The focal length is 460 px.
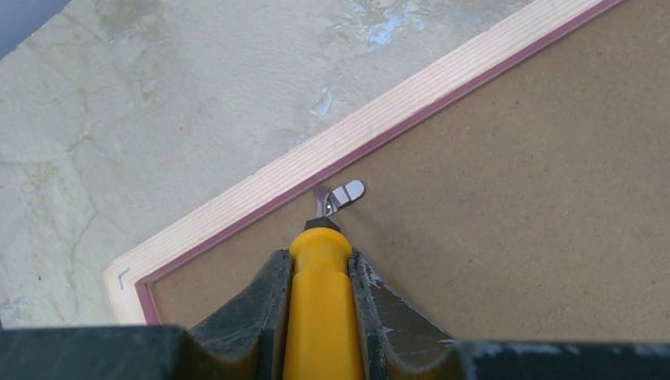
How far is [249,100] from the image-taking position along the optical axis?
9.11 inches

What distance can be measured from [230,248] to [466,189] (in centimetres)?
10.5

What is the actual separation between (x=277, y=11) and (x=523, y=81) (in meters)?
0.127

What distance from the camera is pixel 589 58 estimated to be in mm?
181

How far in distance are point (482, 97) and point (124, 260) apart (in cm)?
17.3

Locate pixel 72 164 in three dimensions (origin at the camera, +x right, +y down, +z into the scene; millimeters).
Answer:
(-148, -14, 257)

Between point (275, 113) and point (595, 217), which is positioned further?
point (275, 113)

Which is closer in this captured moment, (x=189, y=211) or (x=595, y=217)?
(x=595, y=217)

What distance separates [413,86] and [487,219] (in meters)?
0.060

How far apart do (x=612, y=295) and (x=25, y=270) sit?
11.11 inches

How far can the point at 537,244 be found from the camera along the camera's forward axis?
0.172 m

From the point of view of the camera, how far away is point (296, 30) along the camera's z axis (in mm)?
232

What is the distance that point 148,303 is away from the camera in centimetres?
20.9

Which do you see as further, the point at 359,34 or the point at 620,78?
the point at 359,34

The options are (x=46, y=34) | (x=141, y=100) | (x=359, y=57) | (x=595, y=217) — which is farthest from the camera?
(x=46, y=34)

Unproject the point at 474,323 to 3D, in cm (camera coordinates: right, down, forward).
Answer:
(5.1, 4.9, 17.2)

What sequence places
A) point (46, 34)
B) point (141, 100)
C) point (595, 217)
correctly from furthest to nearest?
point (46, 34) > point (141, 100) > point (595, 217)

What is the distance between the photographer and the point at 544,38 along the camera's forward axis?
182 mm

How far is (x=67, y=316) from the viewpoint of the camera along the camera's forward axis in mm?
237

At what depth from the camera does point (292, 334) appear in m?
0.080

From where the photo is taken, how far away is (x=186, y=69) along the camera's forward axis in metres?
0.247

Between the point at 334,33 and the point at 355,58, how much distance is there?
18 mm

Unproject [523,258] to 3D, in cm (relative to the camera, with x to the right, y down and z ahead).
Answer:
(7.0, 2.5, 17.2)
